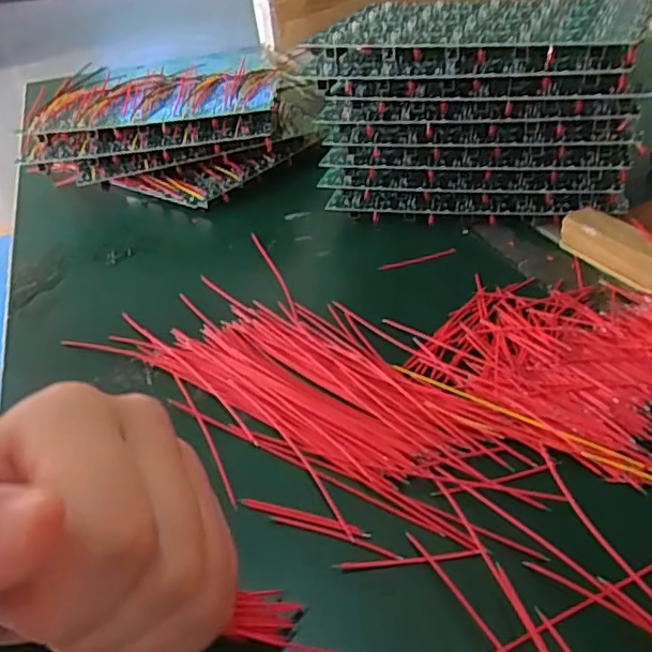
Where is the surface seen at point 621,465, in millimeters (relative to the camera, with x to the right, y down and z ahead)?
(105, 50, 232)

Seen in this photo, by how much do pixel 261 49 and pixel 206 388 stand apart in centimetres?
69.7

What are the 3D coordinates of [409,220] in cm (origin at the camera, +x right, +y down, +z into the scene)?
(5.2, -6.6, 40.3)

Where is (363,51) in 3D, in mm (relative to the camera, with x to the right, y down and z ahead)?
(21, -151, 355)

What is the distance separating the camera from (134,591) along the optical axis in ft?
0.44

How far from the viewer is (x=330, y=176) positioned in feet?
1.33

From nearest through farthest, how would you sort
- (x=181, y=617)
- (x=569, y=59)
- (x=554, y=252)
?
(x=181, y=617), (x=569, y=59), (x=554, y=252)

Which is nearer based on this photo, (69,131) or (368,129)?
(368,129)

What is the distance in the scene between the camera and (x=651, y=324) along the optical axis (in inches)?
11.28

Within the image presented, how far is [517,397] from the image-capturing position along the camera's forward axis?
0.870ft

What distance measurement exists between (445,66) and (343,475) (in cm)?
22.4

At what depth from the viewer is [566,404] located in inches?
10.21

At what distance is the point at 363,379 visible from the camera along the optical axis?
28.7 cm

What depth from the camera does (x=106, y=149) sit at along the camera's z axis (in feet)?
1.53

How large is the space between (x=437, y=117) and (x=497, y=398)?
0.568 ft

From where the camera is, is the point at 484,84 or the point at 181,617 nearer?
the point at 181,617

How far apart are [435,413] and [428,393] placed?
11mm

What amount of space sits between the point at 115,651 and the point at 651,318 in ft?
0.83

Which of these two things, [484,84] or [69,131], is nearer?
[484,84]

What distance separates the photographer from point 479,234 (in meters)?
0.39

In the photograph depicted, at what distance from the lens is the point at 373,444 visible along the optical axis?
0.26m

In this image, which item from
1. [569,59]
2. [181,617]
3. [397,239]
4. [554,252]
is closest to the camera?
[181,617]
